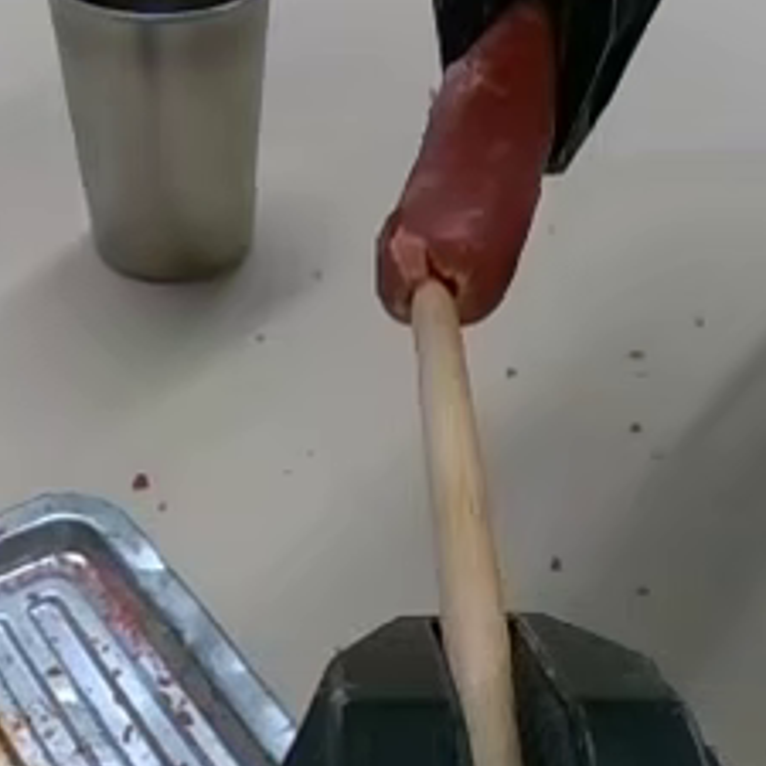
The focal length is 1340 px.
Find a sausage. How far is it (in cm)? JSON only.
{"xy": [457, 229], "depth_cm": 13.7}
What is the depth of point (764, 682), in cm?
29.8
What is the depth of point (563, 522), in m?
0.329
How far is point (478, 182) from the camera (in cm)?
14.5
